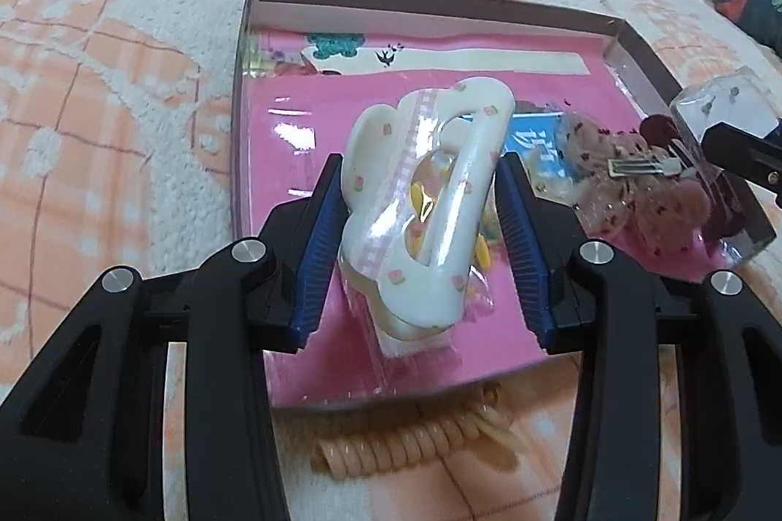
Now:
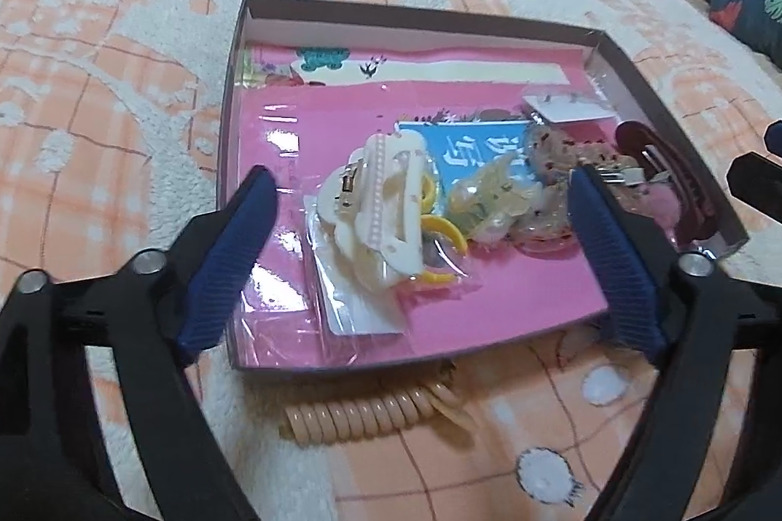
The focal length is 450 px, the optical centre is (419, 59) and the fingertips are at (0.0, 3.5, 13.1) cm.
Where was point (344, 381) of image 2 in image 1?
[380, 408]
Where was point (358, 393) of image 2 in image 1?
[396, 421]
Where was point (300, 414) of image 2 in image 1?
[335, 446]
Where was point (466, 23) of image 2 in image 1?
[485, 8]
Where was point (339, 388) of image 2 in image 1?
[373, 417]
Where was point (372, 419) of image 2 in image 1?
[414, 447]
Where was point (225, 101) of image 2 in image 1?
[235, 91]
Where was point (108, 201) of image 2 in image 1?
[103, 209]
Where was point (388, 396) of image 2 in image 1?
[429, 422]
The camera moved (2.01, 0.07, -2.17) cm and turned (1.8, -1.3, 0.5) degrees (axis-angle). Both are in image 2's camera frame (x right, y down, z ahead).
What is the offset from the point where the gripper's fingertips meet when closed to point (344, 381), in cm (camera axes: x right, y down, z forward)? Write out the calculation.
In image 1: (380, 408)
Lens distortion: too large to triangulate
Estimated depth ≈ 14.1 cm
Right of the camera ≈ -2.9 cm
Down from the camera ≈ 12.6 cm
From the fingertips = (right, down, depth) - fingertips = (-2.9, 12.6, 14.1) - (0.0, 3.5, 13.1) = (-2.9, 9.1, 1.0) cm
Would the fingertips close on that exact spot? no
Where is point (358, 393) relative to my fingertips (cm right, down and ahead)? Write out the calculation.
In image 1: (396, 421)
Lens distortion: too large to triangulate
Estimated depth ≈ 14.0 cm
Right of the camera ≈ -2.4 cm
Down from the camera ≈ 13.2 cm
From the fingertips = (right, down, depth) - fingertips = (-2.4, 13.2, 14.0) - (0.0, 3.5, 13.1) = (-2.4, 9.7, 0.9) cm
Would the fingertips close on that exact spot? no
